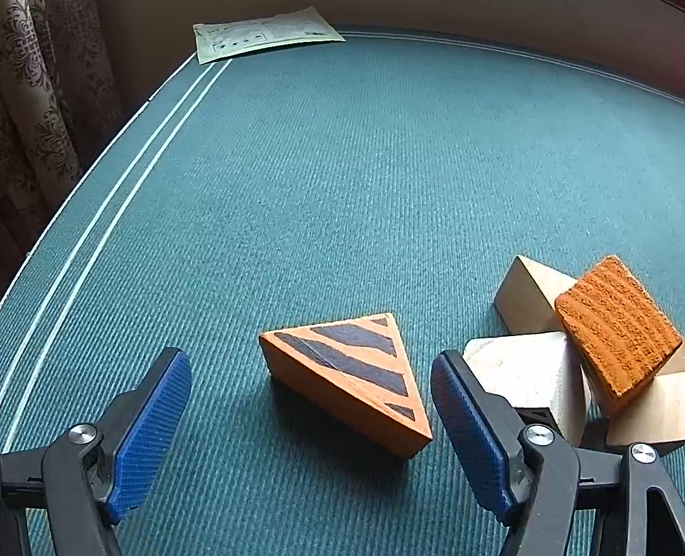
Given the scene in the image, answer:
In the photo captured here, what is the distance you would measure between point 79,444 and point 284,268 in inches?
4.60

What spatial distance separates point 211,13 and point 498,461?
551mm

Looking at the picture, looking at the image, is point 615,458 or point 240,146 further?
point 240,146

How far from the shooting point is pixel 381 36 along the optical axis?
0.36m

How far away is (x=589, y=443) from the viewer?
0.12 meters

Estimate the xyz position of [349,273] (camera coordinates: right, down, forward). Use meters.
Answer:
(0.003, -0.002, 0.170)

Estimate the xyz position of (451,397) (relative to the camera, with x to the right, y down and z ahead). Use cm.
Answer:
(3.0, 3.3, 10.3)

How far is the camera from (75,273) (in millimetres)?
162

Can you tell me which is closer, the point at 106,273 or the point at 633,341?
the point at 633,341

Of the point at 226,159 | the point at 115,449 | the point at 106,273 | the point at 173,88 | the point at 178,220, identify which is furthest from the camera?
the point at 173,88

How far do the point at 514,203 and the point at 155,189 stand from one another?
0.659ft

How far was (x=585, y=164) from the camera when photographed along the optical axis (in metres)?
0.23

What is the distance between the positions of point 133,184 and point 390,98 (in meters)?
0.19

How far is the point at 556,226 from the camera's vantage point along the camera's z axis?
19.2 centimetres

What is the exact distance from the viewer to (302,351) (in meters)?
0.11

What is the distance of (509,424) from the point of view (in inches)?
3.24

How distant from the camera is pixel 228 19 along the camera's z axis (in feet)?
1.38

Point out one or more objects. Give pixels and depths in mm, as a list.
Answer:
- orange textured block (618, 327): 105 mm
- green table (373, 172): 214 mm
- paper sheet (266, 33): 346 mm
